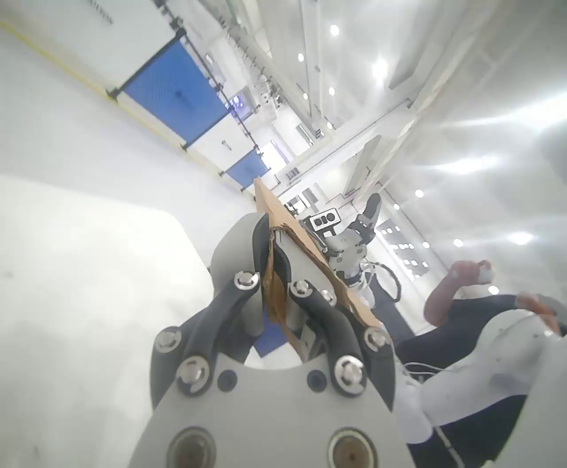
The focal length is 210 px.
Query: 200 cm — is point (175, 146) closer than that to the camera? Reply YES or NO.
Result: NO
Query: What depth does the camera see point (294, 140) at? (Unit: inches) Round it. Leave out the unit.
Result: 285
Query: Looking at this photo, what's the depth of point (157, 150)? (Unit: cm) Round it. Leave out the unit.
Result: 273
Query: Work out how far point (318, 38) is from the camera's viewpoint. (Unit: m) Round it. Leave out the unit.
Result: 4.40
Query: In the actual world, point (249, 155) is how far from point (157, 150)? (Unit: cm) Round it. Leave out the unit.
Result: 260
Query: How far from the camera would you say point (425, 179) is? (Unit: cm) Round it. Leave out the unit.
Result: 656
